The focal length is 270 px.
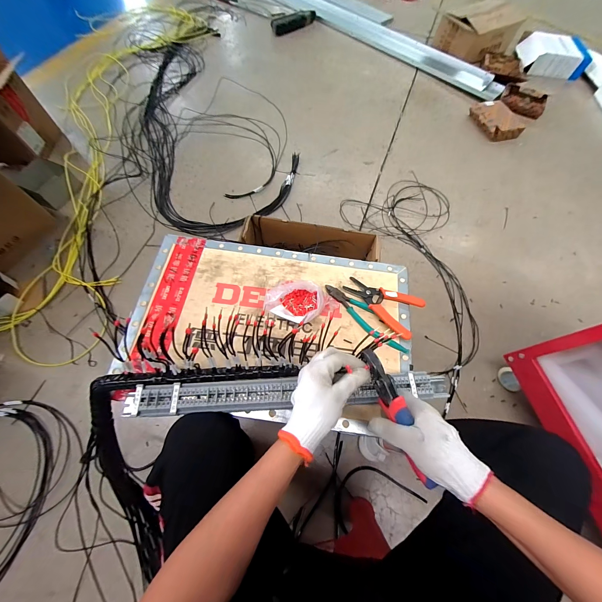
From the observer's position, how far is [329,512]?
687mm

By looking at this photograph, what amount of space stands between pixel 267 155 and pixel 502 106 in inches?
53.33

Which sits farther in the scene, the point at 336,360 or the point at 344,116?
the point at 344,116

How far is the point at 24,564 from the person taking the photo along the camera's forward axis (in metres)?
0.626

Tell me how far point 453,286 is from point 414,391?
0.741m

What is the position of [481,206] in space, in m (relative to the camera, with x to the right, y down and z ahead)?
(0.812, -0.424, 1.196)

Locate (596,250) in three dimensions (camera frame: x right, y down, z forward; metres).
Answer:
(1.260, -0.215, 1.132)

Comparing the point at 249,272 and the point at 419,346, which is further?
the point at 419,346

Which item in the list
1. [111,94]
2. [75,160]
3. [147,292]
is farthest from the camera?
[111,94]

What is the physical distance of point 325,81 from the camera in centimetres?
155.3

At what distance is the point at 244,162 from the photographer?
121.1 centimetres

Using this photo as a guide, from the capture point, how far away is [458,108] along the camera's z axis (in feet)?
5.069

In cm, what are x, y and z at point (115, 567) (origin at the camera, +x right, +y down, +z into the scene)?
(-42.3, 60.7, 60.7)

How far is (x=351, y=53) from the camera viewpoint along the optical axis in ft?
5.647

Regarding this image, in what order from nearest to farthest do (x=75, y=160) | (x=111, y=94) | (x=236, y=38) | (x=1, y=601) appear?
(x=1, y=601) → (x=75, y=160) → (x=111, y=94) → (x=236, y=38)

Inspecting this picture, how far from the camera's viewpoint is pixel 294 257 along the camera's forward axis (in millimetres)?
553

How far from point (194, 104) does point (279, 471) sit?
69.63 inches

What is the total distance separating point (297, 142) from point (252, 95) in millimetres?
450

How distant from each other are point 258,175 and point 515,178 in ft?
4.061

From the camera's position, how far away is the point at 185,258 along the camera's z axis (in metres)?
0.531

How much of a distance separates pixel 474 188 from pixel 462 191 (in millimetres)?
70

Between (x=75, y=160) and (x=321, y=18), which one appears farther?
(x=321, y=18)

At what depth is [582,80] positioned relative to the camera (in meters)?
1.771
